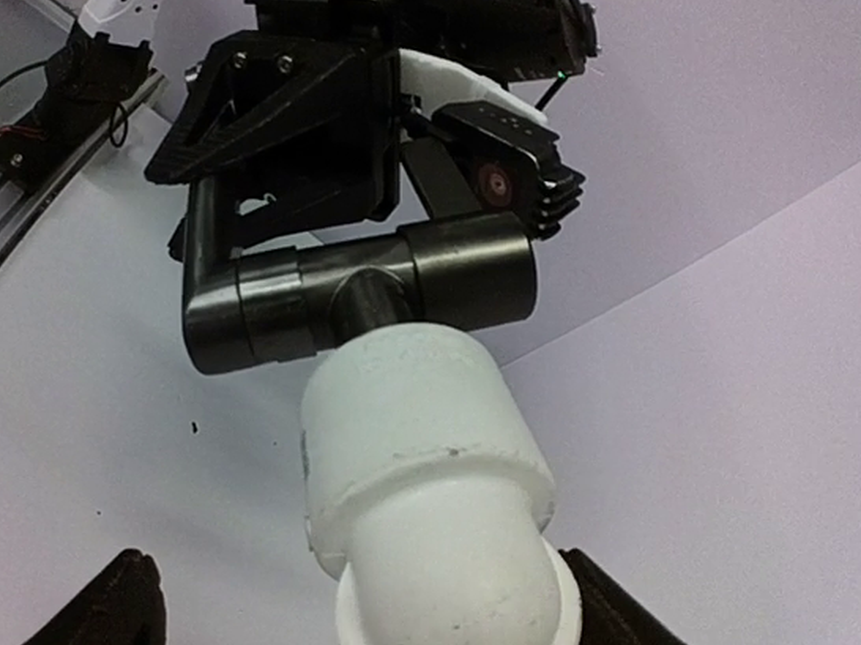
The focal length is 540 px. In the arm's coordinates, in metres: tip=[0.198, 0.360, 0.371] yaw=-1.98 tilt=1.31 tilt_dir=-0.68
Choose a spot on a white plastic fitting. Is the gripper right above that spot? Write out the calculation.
White plastic fitting: pixel (429, 480)
Spot straight below the gripper: (4, 620)
Gap right in the picture ≈ -0.023 m, ignoring height (the point only appears right of the landing spot because of the viewpoint)
Gap up in the picture ≈ 0.004 m
Picture right, in the arm's axes = (cos(yaw), sin(yaw)) = (cos(-1.98), sin(-1.98)) = (-0.398, -0.917)
Picture up, in the arm's axes = (-sin(yaw), cos(yaw)) = (0.917, -0.398)
Move = gap right × picture right + gap up × picture up = -0.023 × (-0.398, -0.917) + 0.004 × (0.917, -0.398) = (0.013, 0.019) m
Target = tip + move = (0.198, 0.360) + (0.013, 0.019) = (0.211, 0.379) m
Distance to move = √(0.013² + 0.019²) = 0.023 m
Lined up (within 0.02 m)? 0.023 ≥ 0.02, so no
